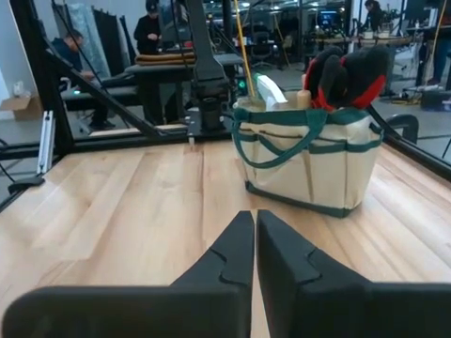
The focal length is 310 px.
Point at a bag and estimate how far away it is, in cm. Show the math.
Location: (306, 149)
Edge pixels: (243, 161), (374, 163)
Span in the image = sqrt((374 - 243)^2 + (163 - 161)^2) = 131 px
Physical span: about 17.3 cm
Distance from the camera = focal length * physical span / span in the image = 310 * 17.3 / 131 = 40.9 cm
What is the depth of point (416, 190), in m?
0.458
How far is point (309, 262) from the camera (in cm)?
6.7
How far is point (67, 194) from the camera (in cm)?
53.5
